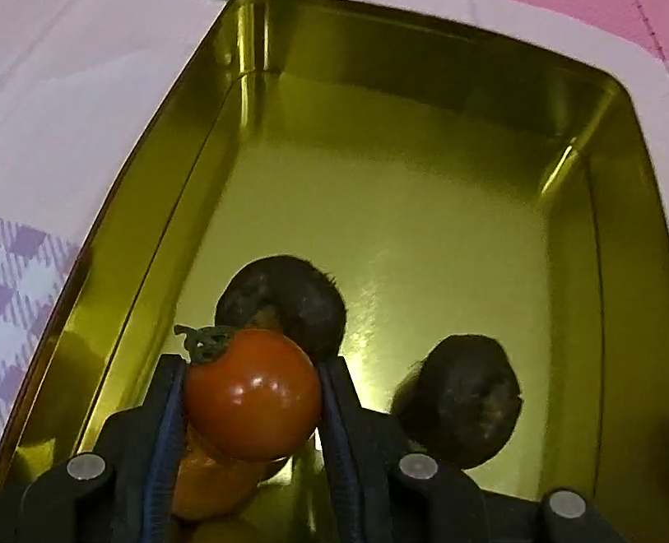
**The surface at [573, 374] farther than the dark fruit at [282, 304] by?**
3.2 cm

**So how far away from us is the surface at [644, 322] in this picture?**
15.2 cm

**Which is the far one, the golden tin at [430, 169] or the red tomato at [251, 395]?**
the golden tin

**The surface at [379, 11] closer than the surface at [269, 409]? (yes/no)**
no

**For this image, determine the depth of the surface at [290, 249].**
18.5 cm

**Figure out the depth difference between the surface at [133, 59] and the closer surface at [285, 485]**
8.3 cm

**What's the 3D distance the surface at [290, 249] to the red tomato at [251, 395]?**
9.1 cm

